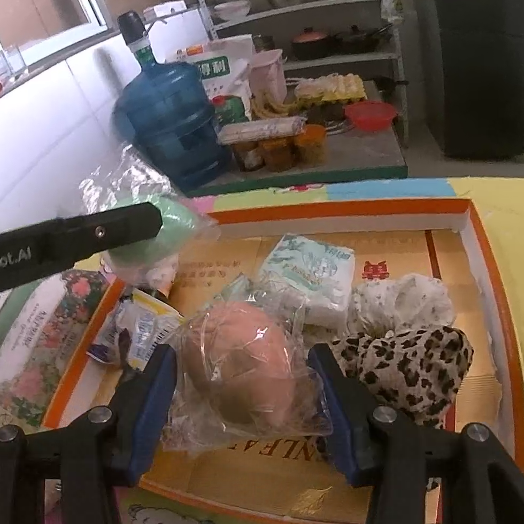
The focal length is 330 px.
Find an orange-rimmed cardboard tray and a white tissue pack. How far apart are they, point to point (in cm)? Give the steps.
Orange-rimmed cardboard tray: pixel (278, 483), depth ≈ 15.6 cm
White tissue pack: pixel (317, 272), depth ≈ 19.9 cm
Gap across the image ≈ 12.2 cm
Depth gap = 19.9 − 15.6 = 4.3 cm
Straight-line distance = √(gap across the image² + depth gap²) = √(12.2² + 4.3²) = 12.9 cm
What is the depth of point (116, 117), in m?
0.901
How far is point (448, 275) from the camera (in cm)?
21.1
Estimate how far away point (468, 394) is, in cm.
14.7
